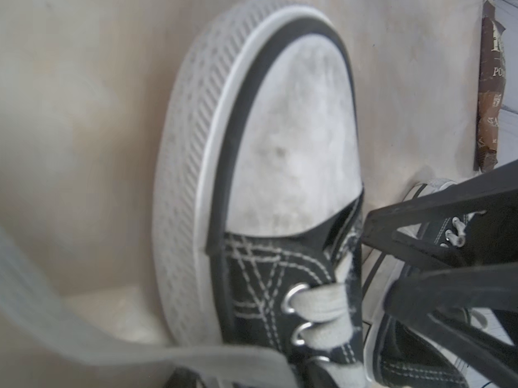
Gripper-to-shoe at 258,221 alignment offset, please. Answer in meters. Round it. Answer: Right 0.00 metres, up 0.06 metres
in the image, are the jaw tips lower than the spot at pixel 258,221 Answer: Yes
